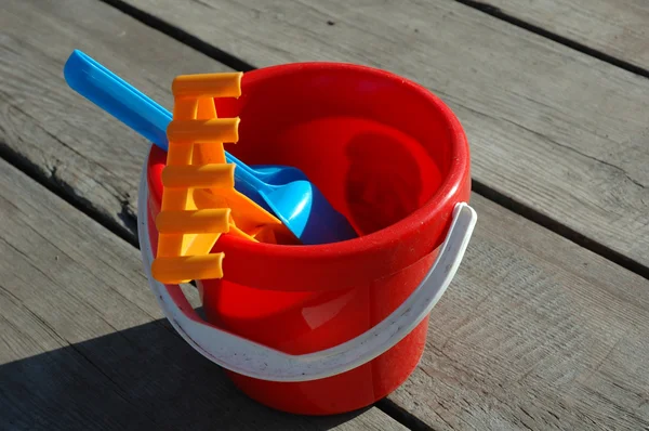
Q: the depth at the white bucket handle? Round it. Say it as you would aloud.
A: Seventy-one centimetres.
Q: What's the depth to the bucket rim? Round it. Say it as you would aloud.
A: Sixty-seven centimetres.
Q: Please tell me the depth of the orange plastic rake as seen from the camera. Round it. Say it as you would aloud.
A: Sixty-six centimetres.
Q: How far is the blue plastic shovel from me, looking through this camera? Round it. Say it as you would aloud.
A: Seventy-six centimetres.
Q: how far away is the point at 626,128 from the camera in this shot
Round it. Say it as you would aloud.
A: Ninety-six centimetres.
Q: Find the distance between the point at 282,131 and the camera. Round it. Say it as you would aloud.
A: Eighty-two centimetres.
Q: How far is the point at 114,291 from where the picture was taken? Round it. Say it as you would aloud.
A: Eighty-five centimetres.
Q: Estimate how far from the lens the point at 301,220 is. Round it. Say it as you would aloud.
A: Seventy-nine centimetres.
